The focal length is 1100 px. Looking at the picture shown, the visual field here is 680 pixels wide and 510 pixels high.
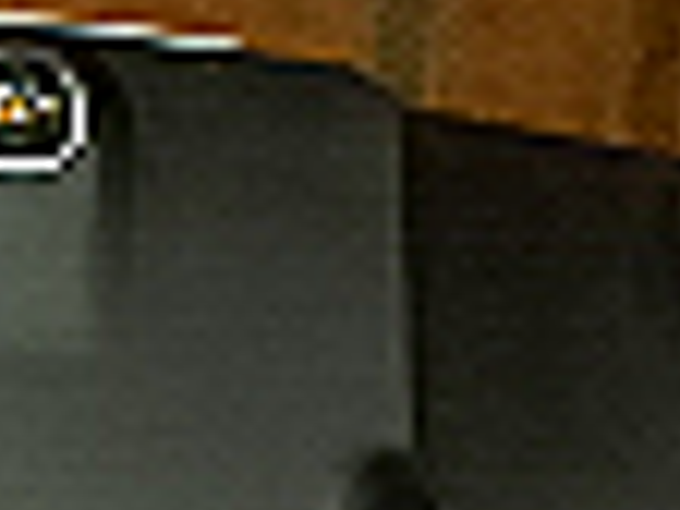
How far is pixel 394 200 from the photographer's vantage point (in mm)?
495

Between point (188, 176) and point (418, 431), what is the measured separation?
0.150 m

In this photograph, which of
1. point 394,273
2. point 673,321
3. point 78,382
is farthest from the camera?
point 673,321

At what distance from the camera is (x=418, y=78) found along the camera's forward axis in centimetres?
85.4

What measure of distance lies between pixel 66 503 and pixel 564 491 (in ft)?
0.735

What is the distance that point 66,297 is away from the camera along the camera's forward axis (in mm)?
433

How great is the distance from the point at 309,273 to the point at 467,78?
442 millimetres

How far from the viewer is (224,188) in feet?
1.549

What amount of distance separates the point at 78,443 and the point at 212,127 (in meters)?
0.151

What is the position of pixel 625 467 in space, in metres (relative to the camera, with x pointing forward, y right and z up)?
(0.514, 0.130, -0.098)

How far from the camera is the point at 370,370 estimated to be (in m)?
0.458

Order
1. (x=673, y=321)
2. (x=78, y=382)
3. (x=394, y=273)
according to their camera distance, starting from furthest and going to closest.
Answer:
1. (x=673, y=321)
2. (x=394, y=273)
3. (x=78, y=382)

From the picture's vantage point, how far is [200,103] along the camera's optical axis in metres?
0.484

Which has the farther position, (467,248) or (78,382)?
(467,248)

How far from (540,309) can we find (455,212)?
62mm

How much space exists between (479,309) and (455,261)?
0.026 metres

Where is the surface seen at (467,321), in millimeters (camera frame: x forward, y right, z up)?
(520, 58, -32)

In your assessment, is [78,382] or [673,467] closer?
[78,382]

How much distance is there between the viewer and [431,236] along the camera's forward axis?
535 mm

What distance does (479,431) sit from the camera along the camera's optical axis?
1.628 feet

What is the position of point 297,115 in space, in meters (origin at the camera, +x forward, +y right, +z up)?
(0.497, -0.020, 0.062)

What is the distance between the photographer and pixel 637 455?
0.521 meters
